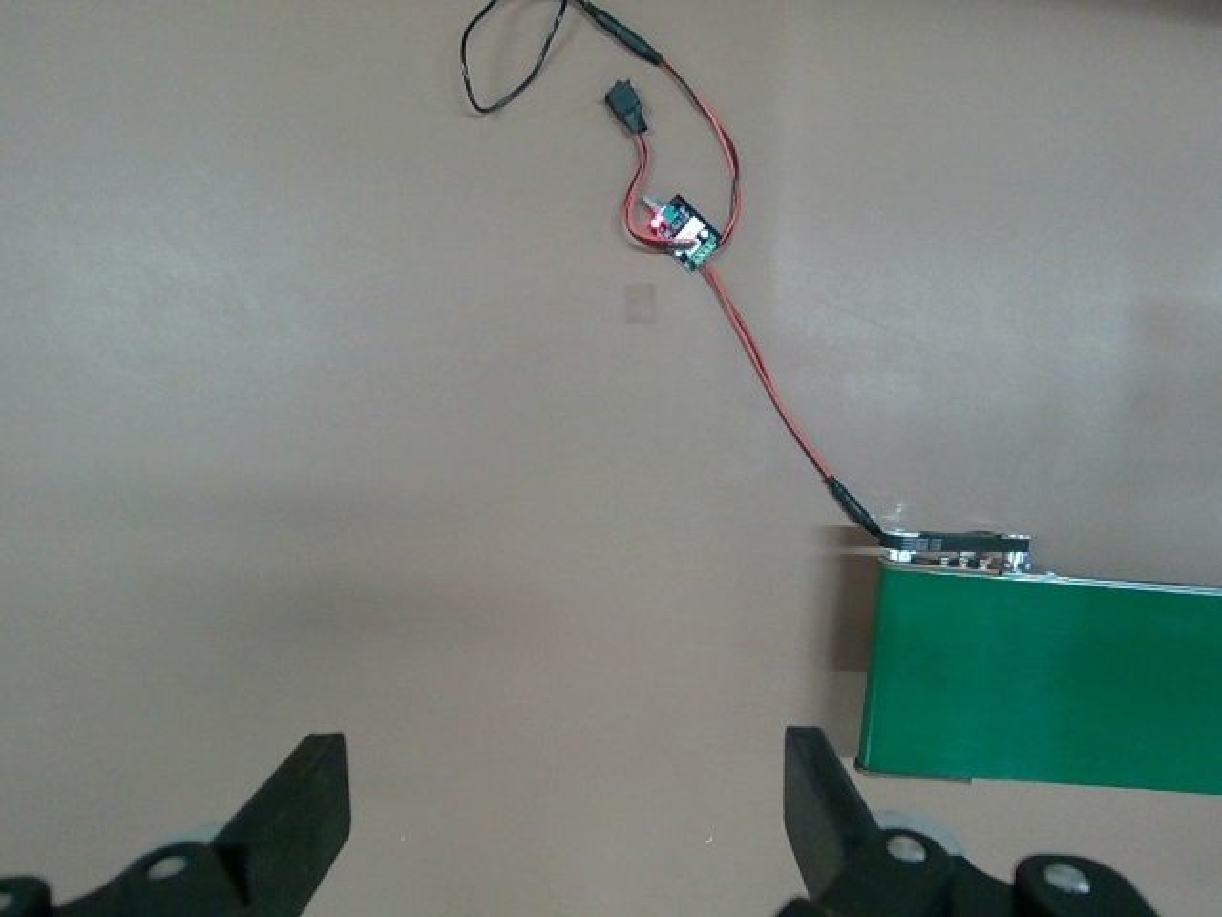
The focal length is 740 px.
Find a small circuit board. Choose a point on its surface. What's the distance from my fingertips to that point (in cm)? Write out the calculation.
Where the fingertips would meet: pixel (570, 746), depth ≈ 16.4 cm
Small circuit board: pixel (676, 220), depth ≈ 55.6 cm
Forward = object depth - fingertip depth = 55.6 - 16.4 = 39.2 cm
Right of the fingertips ≈ 5.5 cm
Down from the fingertips ≈ -24.7 cm
Distance = √(forward² + right² + down²) = √(39.2² + 5.5² + (-24.7)²) = 46.7 cm
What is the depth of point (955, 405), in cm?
57.9
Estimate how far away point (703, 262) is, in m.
0.564
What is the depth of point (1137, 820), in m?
0.612
